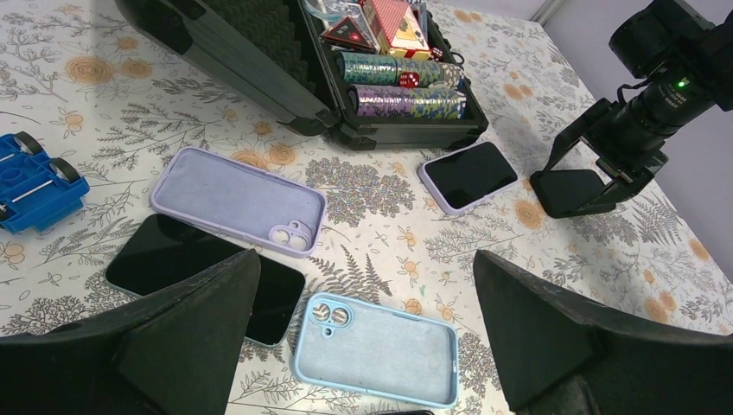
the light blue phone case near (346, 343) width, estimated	75 mm.
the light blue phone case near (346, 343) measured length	153 mm.
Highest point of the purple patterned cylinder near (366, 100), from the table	70 mm.
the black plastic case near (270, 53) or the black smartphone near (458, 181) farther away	The black smartphone.
